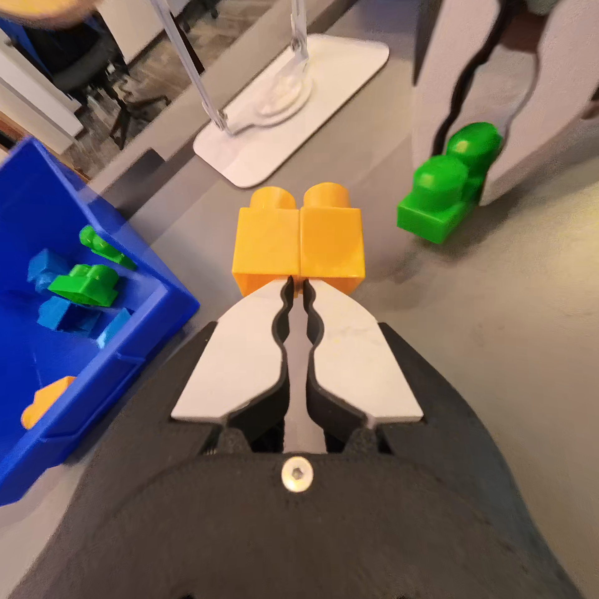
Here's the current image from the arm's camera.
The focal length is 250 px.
Question: depth of the point at (448, 91)
Give it in metres.
Answer: 0.134 m.

Question: So how far away from us is the point at (529, 51) in this picture (metres)?
Answer: 0.146 m.

Question: When you look at this picture and think about how far things are from the camera, which would you say is nearer, the point at (62, 108) or the point at (515, 389)?
Answer: The point at (515, 389).

